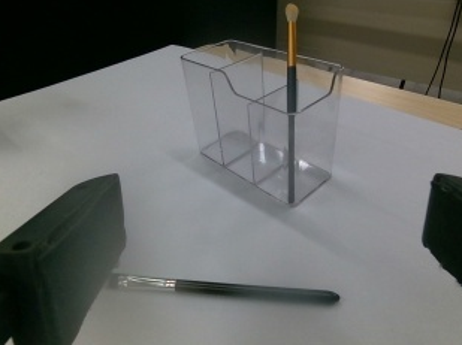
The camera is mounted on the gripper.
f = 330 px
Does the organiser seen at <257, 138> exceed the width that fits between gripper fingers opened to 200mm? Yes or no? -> No.
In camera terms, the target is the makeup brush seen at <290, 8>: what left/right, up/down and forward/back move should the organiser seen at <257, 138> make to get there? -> Right by 26mm, up by 101mm and forward by 3mm.
